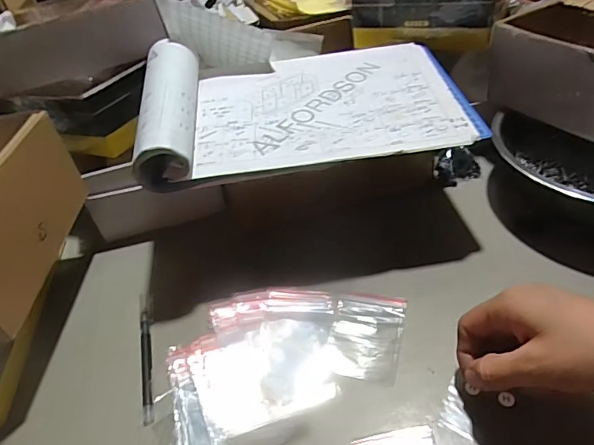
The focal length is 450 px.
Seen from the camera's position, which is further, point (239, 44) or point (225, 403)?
point (239, 44)

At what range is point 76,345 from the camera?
16.59 inches

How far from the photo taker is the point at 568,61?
44.5cm

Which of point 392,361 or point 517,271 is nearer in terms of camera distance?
point 392,361

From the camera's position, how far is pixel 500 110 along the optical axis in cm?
54.2

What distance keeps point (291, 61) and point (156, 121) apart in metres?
0.225

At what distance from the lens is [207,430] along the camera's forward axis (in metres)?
0.342

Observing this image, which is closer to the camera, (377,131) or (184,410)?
(184,410)

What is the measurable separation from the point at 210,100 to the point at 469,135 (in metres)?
0.275

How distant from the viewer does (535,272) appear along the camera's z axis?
41.8 cm

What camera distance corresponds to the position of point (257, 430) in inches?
13.43

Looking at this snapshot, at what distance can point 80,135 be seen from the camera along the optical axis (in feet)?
1.722

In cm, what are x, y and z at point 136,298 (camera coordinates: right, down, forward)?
(-16.7, 7.9, 46.4)

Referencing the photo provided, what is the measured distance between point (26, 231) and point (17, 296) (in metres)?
0.056

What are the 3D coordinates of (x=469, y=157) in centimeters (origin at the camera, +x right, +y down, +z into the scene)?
(21.5, -8.1, 55.7)

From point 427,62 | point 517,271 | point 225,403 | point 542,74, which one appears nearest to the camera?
point 225,403

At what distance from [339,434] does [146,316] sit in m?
0.224

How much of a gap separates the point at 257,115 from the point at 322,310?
213 mm

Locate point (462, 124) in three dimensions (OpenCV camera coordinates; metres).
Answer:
(0.158, -0.094, 0.425)

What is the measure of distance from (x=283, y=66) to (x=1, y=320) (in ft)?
1.317

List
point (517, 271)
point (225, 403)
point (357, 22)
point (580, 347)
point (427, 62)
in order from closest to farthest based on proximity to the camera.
point (580, 347), point (225, 403), point (517, 271), point (427, 62), point (357, 22)

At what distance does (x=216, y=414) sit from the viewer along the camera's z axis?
34.9 cm

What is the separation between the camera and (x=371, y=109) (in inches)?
18.08
